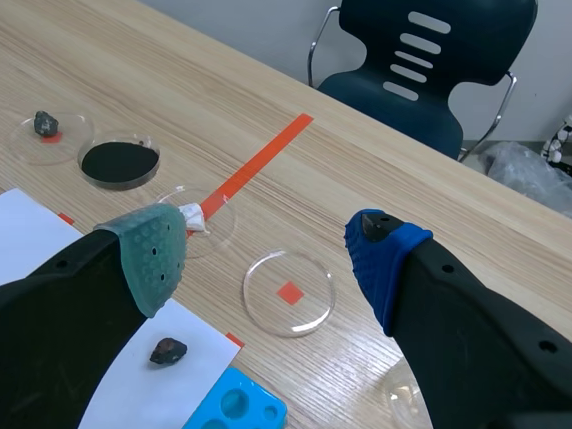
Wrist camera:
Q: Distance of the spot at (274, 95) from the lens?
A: 57.7 cm
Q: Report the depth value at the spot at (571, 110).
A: 150.8 cm
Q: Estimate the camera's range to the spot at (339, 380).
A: 34.8 cm
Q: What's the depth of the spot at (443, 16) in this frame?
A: 90.6 cm
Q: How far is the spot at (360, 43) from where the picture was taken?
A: 115.9 cm
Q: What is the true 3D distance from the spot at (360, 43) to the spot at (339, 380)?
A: 106.2 cm
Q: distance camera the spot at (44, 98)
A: 51.4 cm
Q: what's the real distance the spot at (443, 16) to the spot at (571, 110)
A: 98.5 cm
